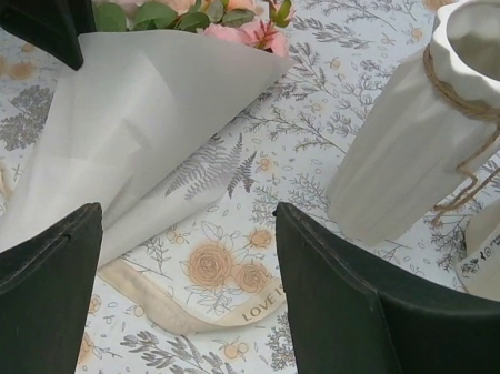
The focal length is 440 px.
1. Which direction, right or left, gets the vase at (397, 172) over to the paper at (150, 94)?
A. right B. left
B
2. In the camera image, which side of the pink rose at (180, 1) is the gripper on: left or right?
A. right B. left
A
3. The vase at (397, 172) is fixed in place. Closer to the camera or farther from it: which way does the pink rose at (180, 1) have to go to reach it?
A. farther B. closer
B
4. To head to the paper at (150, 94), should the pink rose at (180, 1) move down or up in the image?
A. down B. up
A
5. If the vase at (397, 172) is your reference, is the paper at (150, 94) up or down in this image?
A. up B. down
A
